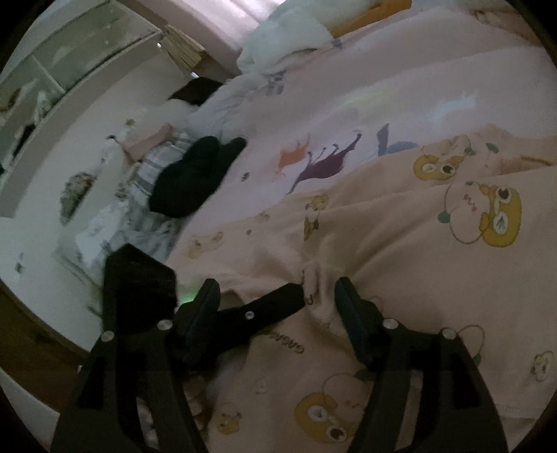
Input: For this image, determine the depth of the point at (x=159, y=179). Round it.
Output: 0.59 meters
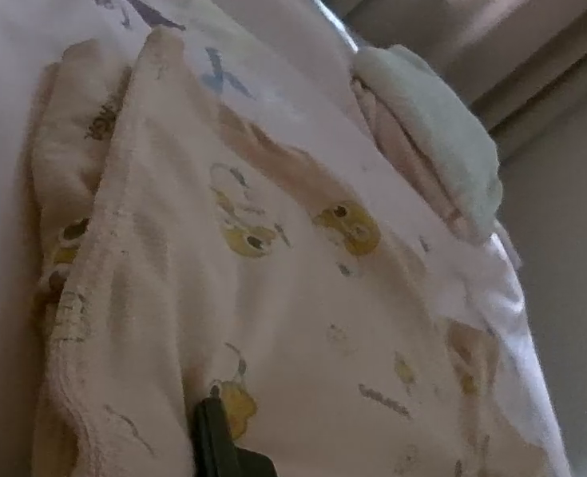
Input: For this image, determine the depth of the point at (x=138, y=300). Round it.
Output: 0.09 meters
